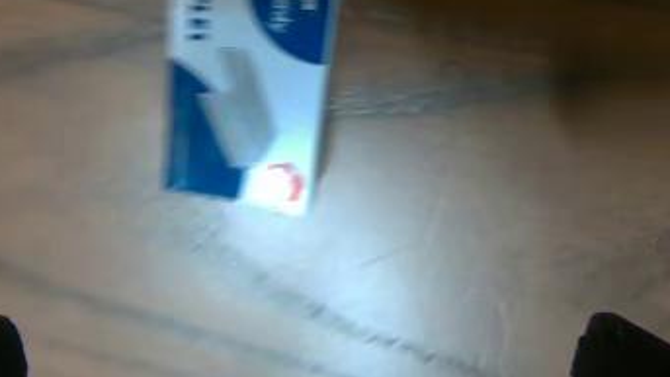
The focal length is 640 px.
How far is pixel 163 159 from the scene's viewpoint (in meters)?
0.140

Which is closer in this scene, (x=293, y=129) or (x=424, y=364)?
(x=293, y=129)

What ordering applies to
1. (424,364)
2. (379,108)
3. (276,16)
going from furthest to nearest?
(424,364) → (379,108) → (276,16)

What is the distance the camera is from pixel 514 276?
0.143m

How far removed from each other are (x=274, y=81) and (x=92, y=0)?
0.151ft

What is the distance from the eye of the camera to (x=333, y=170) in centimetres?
13.7

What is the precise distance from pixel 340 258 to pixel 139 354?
60 millimetres

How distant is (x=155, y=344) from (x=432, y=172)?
82 millimetres

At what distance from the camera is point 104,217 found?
148mm

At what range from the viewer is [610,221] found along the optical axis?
136 millimetres

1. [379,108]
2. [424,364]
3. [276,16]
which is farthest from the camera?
[424,364]

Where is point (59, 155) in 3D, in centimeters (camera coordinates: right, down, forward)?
(-6.4, -0.8, 14.2)

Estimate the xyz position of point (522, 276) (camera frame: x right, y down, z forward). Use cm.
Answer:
(4.1, 1.9, 14.3)

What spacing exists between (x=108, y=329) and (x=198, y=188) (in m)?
0.058

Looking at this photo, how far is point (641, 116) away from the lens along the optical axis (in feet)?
0.416

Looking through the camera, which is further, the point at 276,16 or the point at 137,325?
the point at 137,325

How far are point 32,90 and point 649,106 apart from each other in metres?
0.130

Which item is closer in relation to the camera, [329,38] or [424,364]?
[329,38]

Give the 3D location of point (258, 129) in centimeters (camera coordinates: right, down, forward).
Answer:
(-1.5, -1.1, 11.9)

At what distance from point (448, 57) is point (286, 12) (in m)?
0.035

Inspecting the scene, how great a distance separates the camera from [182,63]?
4.56 inches

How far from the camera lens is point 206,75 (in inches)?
4.57

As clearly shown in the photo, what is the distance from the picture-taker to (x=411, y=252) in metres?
0.143
